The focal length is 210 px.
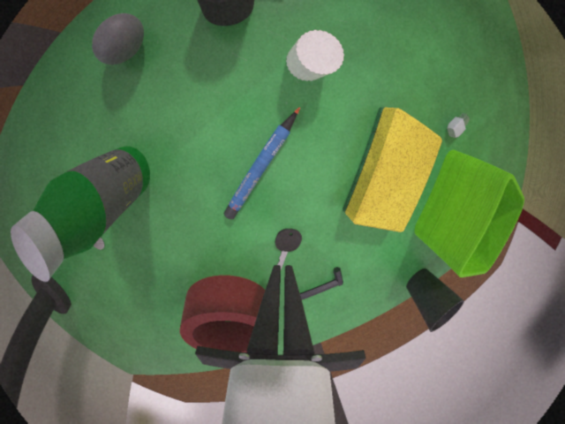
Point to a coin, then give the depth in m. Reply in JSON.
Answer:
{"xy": [100, 244], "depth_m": 0.158}

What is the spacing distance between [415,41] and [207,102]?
7.92 inches

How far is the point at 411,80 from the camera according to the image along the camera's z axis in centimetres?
13.9

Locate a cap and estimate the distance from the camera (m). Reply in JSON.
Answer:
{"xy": [314, 56], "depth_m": 0.098}

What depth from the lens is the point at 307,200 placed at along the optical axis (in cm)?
17.9

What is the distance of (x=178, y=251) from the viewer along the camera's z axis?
180 millimetres

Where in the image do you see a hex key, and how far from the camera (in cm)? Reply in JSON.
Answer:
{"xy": [325, 285], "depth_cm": 22.9}

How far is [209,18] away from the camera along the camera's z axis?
89 mm

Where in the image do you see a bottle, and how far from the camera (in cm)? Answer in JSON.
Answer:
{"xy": [79, 209], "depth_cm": 6.4}

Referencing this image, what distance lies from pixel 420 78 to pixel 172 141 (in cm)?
23.1

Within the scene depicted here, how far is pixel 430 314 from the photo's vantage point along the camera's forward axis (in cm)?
21.2

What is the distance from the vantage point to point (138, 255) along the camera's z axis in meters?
0.174

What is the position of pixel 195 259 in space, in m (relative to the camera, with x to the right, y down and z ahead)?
(-0.086, 0.047, 0.188)

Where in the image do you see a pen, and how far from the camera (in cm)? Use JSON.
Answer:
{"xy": [259, 166], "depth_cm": 14.8}

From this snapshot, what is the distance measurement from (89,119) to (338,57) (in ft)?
0.656

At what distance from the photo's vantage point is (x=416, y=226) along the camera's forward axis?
0.720 feet

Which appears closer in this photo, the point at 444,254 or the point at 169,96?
the point at 169,96

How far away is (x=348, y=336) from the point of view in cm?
216.5

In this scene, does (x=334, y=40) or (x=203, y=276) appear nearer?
(x=334, y=40)

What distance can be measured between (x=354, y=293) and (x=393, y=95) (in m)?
0.245

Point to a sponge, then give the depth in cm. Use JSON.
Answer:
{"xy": [392, 171], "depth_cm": 15.0}

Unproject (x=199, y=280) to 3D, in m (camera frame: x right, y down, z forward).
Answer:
(-0.088, 0.073, 0.200)
